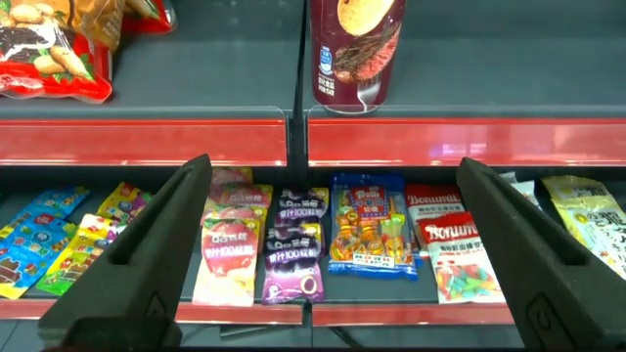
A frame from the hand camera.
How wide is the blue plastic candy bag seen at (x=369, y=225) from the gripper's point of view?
About 14.5 cm, judging by the image.
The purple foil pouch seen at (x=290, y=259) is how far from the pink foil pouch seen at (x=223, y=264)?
Approximately 12.1 cm.
